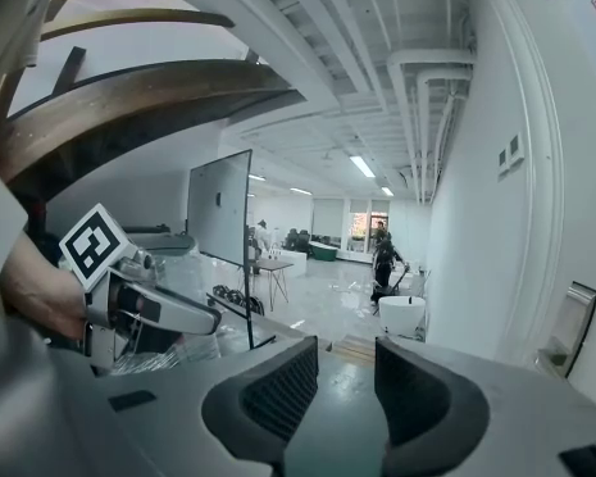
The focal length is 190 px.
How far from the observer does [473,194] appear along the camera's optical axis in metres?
0.823

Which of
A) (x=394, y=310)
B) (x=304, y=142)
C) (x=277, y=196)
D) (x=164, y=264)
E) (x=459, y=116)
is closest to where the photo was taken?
(x=164, y=264)

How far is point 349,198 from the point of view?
446.1cm

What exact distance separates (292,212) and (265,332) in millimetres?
3373

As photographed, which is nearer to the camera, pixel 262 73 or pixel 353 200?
pixel 262 73

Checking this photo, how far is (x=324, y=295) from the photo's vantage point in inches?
147.60

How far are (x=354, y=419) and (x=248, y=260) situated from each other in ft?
4.510

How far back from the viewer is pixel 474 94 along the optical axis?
681 millimetres

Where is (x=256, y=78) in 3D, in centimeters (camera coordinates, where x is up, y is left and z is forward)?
(108.9, 33.2, 115.6)

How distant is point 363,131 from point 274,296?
10.106ft

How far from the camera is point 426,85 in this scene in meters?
0.913

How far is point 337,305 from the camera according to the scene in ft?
10.894

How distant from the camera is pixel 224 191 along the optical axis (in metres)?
1.640

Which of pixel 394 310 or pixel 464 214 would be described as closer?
pixel 464 214

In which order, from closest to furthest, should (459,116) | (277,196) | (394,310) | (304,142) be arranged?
(459,116) → (394,310) → (304,142) → (277,196)

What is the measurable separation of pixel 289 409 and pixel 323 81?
1865mm

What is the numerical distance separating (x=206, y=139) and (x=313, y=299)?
305.4 centimetres

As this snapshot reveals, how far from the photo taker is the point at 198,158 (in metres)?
2.244

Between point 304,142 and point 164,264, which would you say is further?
point 304,142

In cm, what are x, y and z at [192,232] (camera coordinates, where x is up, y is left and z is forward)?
(6.6, 114.1, 207.1)

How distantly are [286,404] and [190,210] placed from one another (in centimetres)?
237.5

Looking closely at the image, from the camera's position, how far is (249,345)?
5.887ft

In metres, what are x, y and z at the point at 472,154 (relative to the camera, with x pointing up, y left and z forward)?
(0.546, -1.040, 0.839)
